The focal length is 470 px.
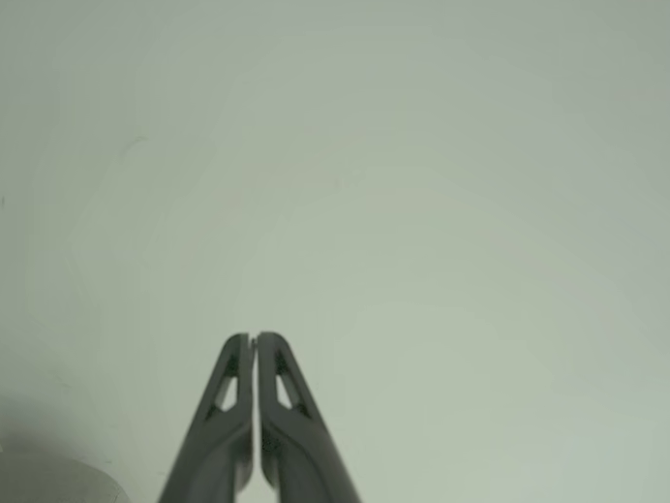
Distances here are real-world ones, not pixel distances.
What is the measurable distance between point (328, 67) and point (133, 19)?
0.700ft

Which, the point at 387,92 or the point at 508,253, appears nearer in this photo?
the point at 387,92

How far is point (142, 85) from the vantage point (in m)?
0.518

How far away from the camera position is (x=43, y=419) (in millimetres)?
688

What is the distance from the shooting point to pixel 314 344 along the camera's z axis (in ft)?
2.317

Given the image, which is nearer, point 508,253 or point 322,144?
point 322,144

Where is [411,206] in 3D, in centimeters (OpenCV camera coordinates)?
(9.3, -5.4, 63.5)

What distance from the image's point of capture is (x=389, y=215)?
637 mm

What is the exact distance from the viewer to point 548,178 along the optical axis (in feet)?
2.114

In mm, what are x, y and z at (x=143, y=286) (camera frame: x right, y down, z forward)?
(-262, 46, 619)

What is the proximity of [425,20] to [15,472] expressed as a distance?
75.3cm

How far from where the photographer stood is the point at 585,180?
65.2 centimetres

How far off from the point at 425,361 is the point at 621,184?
336mm

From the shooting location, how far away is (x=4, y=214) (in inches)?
21.39

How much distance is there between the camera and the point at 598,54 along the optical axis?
591 mm

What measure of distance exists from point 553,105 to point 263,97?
328 mm

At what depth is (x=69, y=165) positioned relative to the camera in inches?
21.06

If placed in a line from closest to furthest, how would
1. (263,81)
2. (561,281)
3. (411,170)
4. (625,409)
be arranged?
1. (263,81)
2. (411,170)
3. (561,281)
4. (625,409)

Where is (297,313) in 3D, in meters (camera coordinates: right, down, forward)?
(-0.053, 0.089, 0.677)

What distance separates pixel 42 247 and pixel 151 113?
0.767ft

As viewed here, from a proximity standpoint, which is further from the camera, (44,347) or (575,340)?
(575,340)

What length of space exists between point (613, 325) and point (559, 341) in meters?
0.075

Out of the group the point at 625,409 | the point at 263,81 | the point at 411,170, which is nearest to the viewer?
the point at 263,81
